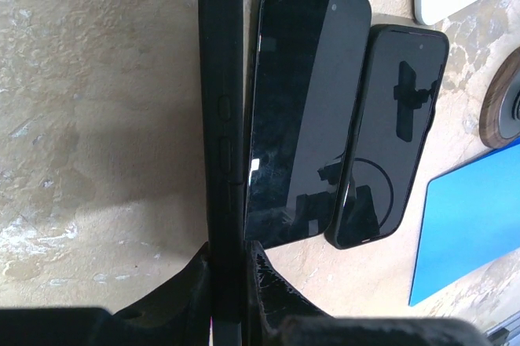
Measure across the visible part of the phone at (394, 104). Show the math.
True span ~ 14.9 cm
Edges: (364, 242), (412, 27)
Span in the image = sqrt((412 - 364)**2 + (242 - 27)**2) = 220 px
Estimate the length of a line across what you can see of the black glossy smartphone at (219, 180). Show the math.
True span ~ 1.1 cm
Edges: (206, 181), (243, 180)
Span in the image = sqrt((243 - 206)**2 + (181 - 180)**2) = 37 px
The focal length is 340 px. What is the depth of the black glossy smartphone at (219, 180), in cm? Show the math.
Distance = focal length * true span / span in the image = 340 * 1.1 / 37 = 10.1 cm
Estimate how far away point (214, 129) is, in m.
0.095
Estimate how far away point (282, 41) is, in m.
0.162
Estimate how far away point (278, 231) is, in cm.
21.2
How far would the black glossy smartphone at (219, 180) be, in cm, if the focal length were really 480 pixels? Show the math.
Distance = focal length * true span / span in the image = 480 * 1.1 / 37 = 14.3 cm
